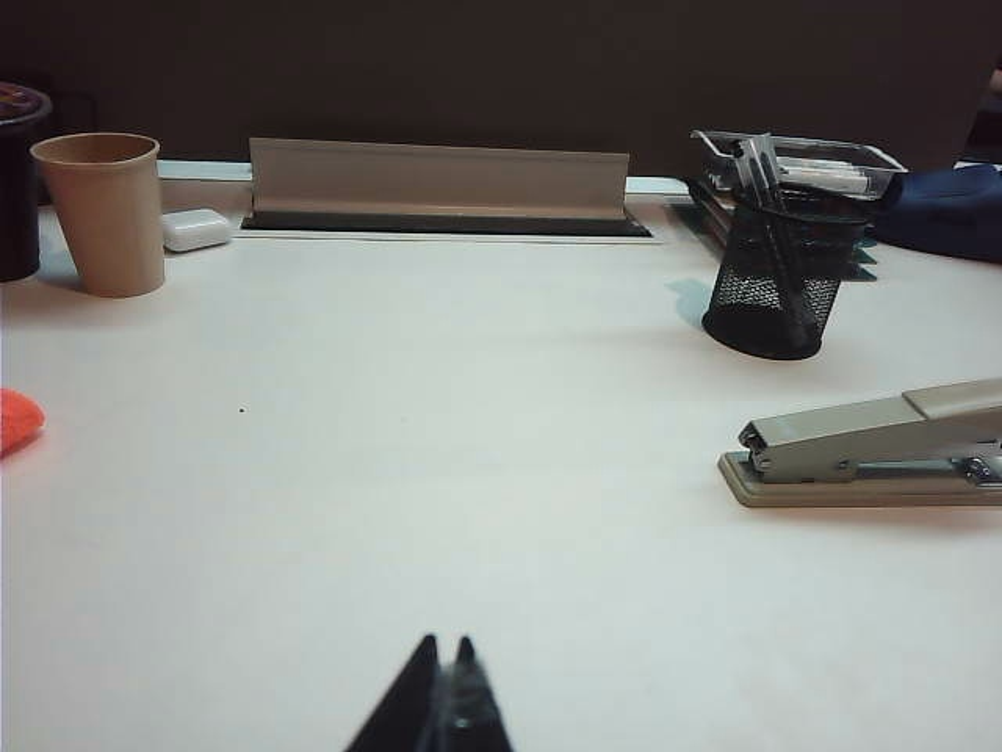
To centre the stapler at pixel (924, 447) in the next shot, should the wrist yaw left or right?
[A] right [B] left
[A]
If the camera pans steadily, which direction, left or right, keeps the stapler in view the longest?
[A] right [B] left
[A]
